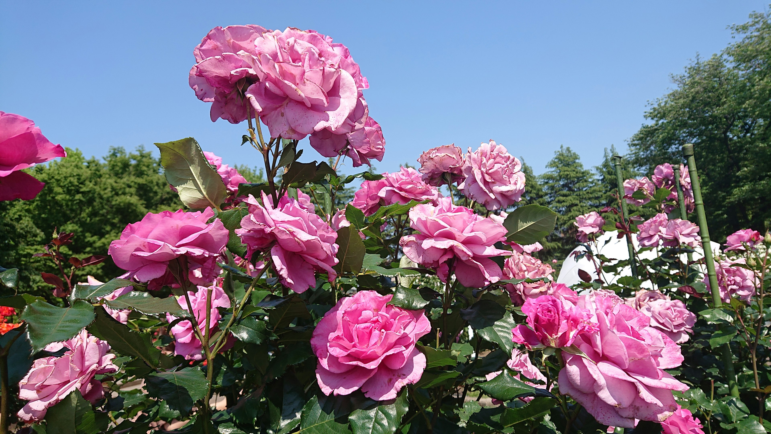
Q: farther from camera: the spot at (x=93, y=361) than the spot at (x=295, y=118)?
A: yep
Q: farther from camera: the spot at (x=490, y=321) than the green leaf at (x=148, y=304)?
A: yep
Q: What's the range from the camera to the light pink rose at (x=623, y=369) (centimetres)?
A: Maybe 46 centimeters.
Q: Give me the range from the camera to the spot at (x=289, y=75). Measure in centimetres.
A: Looks like 48 centimeters.
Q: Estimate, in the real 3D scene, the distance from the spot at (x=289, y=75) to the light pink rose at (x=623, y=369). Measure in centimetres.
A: Close to 42 centimeters.
